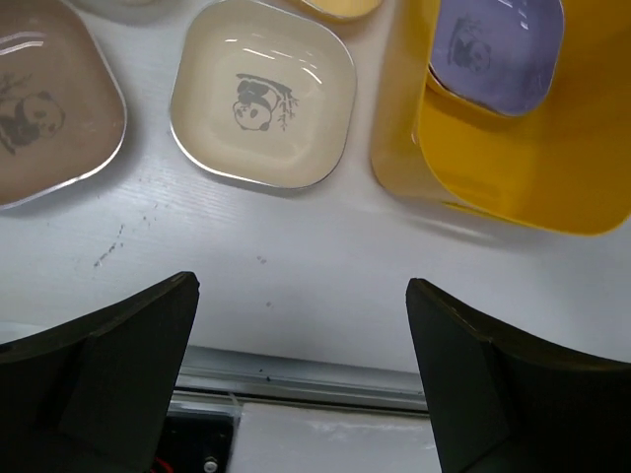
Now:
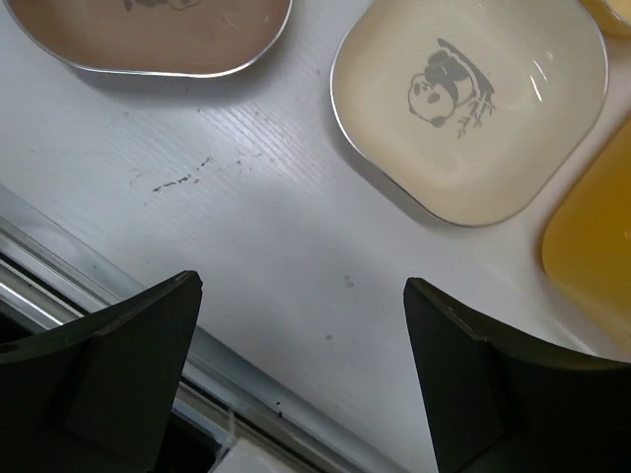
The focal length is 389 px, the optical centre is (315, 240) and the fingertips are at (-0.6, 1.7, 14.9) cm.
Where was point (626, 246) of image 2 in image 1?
[418, 148]
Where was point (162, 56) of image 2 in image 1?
[54, 173]
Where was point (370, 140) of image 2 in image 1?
[224, 161]
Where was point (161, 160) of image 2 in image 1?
[89, 243]
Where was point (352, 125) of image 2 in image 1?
[206, 158]
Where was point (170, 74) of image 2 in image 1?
[65, 184]
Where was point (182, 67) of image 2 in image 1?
[72, 173]
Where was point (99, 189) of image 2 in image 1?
[53, 284]
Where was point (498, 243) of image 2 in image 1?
[347, 183]
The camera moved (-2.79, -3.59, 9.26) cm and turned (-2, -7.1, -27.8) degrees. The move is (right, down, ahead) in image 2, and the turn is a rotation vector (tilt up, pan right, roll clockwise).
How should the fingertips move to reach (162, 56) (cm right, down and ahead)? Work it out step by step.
Same point in image 1: (54, 173)
Lens distortion: small, but there's too little parallax to triangulate reliably
Depth ≈ 22.1 cm
Right of the camera ≈ -8.8 cm
Down from the camera ≈ -10.6 cm
From the fingertips = (right, down, depth) - fingertips = (-8.8, -10.6, 22.1) - (-0.6, 1.7, 14.9) = (-8.2, -12.3, 7.2) cm
If I closed now, would that point be between the fingertips? no
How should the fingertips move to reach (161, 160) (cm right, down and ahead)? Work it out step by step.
Same point in image 1: (89, 243)
Lens distortion: small, but there's too little parallax to triangulate reliably
Depth ≈ 23.5 cm
Right of the camera = (x - centre x) × depth / focal length = (161 - 315) × 23.5 / 389 = -9.3 cm
Down from the camera = (y - centre y) × depth / focal length = (160 - 240) × 23.5 / 389 = -4.8 cm
From the fingertips = (right, down, depth) - fingertips = (-9.3, -4.8, 23.5) - (-0.6, 1.7, 14.9) = (-8.7, -6.5, 8.6) cm
If I closed now, would that point be between the fingertips? no
